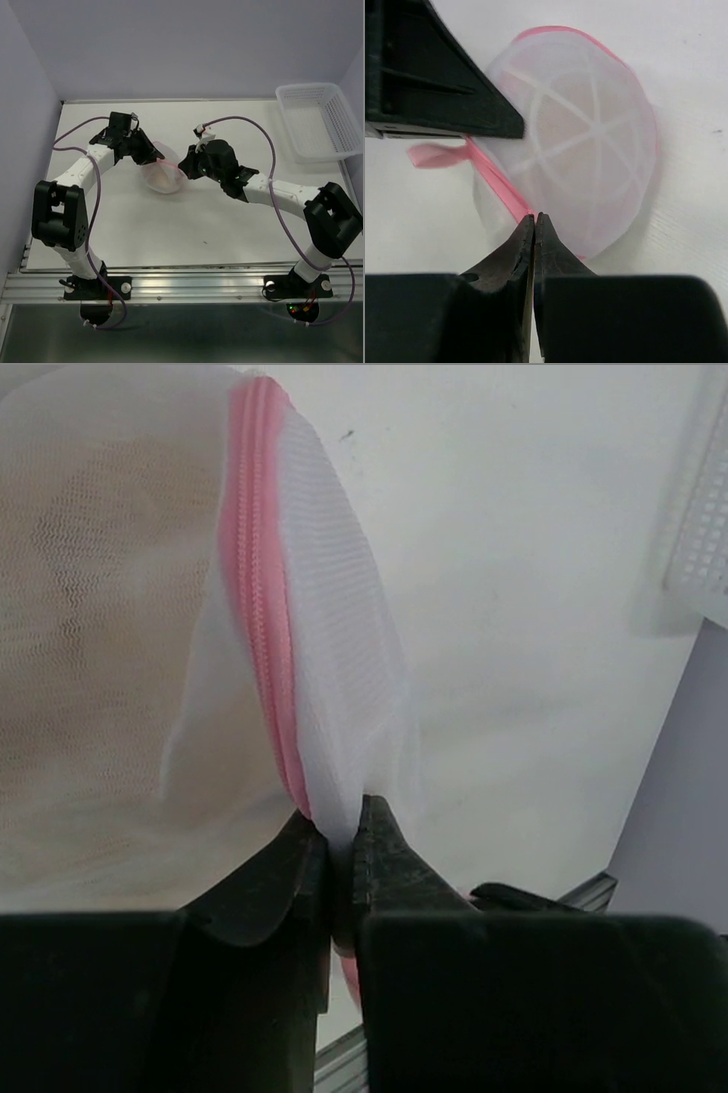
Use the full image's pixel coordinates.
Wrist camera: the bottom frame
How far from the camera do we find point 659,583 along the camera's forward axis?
1.791 ft

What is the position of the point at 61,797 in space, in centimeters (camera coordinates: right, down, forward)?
(-11.7, 2.7, 22.8)

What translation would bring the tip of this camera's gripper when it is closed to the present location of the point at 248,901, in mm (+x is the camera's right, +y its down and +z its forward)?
(-12, 5, -69)

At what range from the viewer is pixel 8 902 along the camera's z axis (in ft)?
0.76

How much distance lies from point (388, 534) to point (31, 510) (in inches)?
6.29

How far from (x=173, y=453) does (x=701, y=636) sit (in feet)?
2.27

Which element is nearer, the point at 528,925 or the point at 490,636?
the point at 528,925

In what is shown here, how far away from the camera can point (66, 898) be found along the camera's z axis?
24.3cm

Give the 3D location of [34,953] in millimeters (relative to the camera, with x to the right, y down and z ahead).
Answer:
(-18, 12, 33)

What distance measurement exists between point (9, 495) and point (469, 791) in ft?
1.15

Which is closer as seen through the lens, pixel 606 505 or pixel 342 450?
pixel 342 450

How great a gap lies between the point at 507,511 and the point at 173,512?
0.21 meters

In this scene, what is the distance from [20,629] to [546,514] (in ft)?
1.03

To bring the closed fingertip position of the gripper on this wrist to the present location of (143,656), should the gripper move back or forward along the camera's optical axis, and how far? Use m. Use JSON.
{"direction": "forward", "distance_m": 0.082}

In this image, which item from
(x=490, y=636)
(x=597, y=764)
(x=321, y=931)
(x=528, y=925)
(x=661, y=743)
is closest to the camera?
(x=528, y=925)

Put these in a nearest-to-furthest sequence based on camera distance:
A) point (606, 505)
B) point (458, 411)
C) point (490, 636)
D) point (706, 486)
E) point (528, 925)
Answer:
point (528, 925), point (458, 411), point (490, 636), point (606, 505), point (706, 486)

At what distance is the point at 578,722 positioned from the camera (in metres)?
0.54

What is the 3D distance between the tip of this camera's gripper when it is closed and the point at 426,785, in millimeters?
265

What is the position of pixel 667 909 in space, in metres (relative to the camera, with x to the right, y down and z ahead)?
(0.411, 0.243, 0.787)

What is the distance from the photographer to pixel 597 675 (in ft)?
1.74

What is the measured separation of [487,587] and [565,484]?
90 millimetres

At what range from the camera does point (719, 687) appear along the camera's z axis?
710 mm

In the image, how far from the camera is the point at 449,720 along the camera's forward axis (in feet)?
1.30

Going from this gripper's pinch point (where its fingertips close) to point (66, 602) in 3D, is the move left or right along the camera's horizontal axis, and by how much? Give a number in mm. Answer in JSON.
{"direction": "left", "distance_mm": 101}

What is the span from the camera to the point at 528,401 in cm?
32.8

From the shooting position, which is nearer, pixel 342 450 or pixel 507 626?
pixel 342 450

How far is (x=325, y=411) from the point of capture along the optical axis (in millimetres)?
245
